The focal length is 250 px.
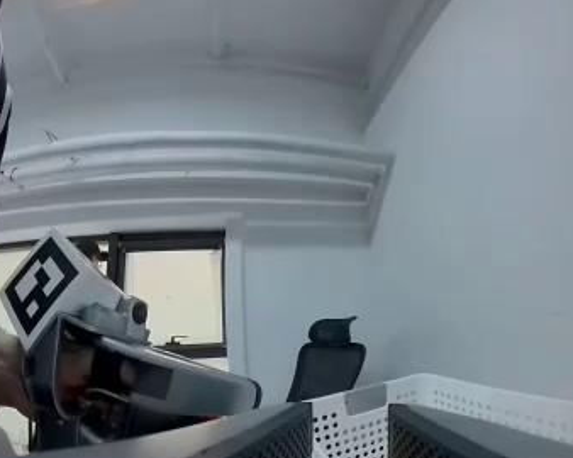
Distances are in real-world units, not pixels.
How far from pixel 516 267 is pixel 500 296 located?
0.124 metres

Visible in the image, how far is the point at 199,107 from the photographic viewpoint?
200.8cm

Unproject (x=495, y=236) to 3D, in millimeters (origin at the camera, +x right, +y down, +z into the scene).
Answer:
(736, 2, 723)

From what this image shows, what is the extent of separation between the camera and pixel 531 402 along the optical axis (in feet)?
0.544

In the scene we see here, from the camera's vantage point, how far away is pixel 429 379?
1.140 ft

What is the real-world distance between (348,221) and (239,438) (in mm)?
1892

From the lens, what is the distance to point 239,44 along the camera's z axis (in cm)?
214.8

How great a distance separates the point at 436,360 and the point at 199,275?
170.3cm

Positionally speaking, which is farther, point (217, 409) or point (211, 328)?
point (211, 328)

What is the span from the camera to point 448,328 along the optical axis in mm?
925

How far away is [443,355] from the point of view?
0.931 metres

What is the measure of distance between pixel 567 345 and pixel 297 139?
153.3 cm

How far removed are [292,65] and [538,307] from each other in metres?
2.563

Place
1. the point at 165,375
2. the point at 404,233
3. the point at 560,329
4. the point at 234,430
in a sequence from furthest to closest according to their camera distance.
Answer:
the point at 404,233 → the point at 560,329 → the point at 165,375 → the point at 234,430

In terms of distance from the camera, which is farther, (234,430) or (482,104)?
(482,104)

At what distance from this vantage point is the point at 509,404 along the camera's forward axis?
0.635 ft

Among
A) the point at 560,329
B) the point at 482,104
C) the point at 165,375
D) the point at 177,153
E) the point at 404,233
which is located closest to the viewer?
the point at 165,375

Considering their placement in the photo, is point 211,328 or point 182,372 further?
point 211,328

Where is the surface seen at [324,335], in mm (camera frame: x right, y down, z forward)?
(194, 580, 1320)

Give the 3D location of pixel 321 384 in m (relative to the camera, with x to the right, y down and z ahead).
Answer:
(0.146, 0.778, 1.142)

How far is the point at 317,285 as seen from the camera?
5.622ft

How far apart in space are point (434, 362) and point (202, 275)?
1679 millimetres

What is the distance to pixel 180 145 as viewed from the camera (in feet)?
4.733
